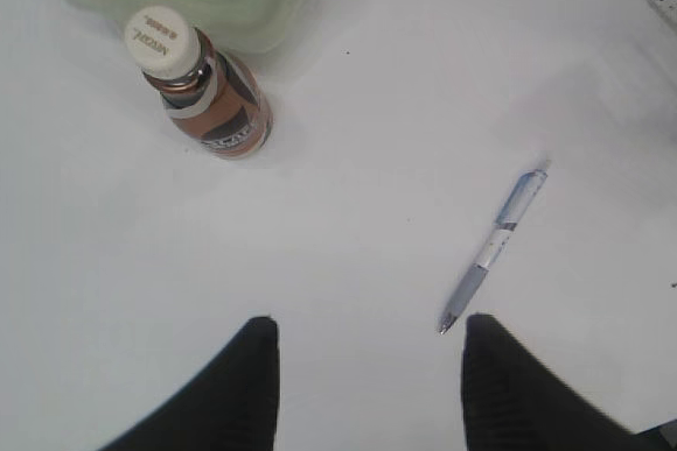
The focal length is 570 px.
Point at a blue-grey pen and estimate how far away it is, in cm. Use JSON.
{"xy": [531, 181], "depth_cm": 41.8}
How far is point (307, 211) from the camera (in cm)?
42.6
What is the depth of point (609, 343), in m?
0.414
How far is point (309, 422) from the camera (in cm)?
41.1
